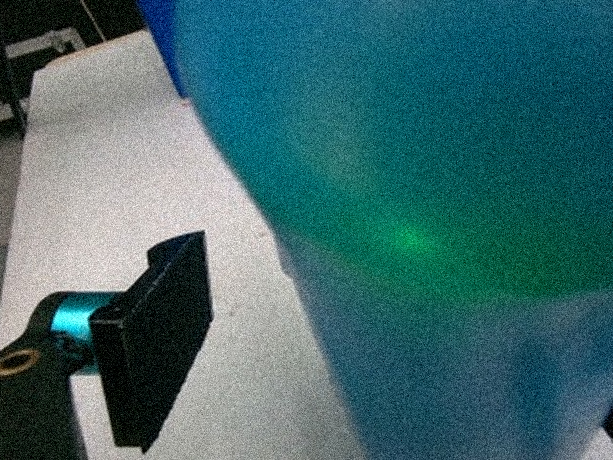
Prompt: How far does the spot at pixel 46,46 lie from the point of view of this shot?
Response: 174.0 cm

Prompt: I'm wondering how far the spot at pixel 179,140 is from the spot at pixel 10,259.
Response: 14.1 cm

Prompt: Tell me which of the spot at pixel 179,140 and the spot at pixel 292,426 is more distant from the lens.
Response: the spot at pixel 179,140

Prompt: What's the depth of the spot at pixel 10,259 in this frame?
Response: 27.2 cm

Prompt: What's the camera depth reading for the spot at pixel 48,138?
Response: 37.8 cm

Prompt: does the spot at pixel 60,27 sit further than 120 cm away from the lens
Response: yes

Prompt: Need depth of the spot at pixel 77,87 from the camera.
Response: 44.8 cm

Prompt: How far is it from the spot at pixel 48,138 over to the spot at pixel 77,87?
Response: 10.0 cm

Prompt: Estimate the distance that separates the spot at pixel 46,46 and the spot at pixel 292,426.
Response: 207.5 cm

